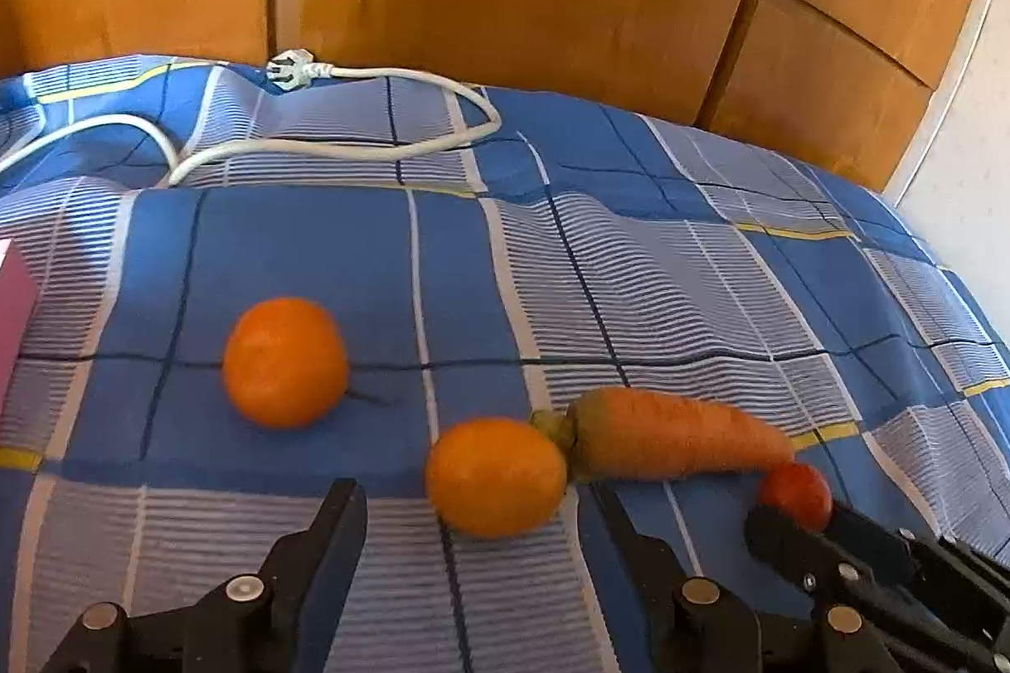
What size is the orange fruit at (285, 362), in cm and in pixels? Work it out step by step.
Physical size ≈ 3.9 cm
Edges: (285, 297), (285, 428)
Apparent size = 428 - 297 = 131 px
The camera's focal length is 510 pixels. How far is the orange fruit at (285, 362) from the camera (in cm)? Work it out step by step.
Depth = focal length * physical size / apparent size = 510 * 3.9 / 131 = 15.2 cm
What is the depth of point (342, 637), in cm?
11.5
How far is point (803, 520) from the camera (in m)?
0.141
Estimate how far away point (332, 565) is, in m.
0.087
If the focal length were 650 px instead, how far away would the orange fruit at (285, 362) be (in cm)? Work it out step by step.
Depth = focal length * physical size / apparent size = 650 * 3.9 / 131 = 19.4 cm
